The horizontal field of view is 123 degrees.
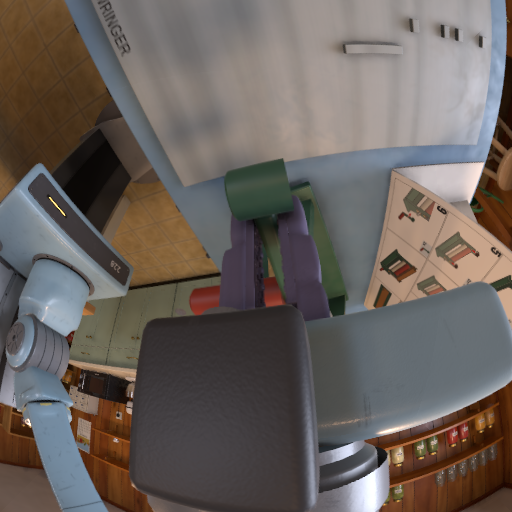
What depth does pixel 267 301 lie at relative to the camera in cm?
15.3

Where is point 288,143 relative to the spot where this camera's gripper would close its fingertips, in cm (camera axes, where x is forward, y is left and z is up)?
(12.9, -3.5, 10.6)

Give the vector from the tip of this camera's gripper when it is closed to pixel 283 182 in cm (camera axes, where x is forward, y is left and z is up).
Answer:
(-3.5, -0.9, 0.5)

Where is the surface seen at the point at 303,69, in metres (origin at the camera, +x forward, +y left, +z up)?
(0.178, -0.046, 0.181)

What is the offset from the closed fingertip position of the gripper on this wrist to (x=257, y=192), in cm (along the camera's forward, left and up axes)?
(-3.2, 0.1, 0.2)

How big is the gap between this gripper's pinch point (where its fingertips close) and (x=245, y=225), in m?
0.018

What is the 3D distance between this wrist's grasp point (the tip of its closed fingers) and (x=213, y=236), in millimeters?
272

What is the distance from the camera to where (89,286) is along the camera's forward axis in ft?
1.402

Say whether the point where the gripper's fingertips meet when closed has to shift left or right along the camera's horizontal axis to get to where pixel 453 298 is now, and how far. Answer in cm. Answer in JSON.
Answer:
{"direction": "right", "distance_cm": 5.1}

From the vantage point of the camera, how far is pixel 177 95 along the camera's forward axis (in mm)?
195

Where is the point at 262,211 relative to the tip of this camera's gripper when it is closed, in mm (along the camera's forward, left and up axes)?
(-27, -1, -4)

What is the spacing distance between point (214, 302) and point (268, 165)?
105 millimetres

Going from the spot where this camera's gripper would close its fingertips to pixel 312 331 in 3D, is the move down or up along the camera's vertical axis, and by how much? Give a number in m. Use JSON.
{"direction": "down", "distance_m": 0.039}

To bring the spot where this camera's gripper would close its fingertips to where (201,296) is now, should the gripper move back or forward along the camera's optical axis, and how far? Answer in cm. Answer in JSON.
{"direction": "forward", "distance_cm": 4.6}

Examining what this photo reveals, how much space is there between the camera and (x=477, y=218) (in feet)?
4.582

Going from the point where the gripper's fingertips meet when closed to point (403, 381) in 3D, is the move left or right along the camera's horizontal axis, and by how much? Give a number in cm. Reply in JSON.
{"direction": "right", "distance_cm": 3.1}

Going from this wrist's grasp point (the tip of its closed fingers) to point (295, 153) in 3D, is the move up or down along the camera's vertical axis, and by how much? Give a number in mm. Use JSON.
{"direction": "up", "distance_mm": 98}

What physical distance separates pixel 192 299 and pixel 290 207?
10.7 cm

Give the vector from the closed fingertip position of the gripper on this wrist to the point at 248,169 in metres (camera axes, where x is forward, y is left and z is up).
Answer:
(-0.030, 0.004, 0.012)
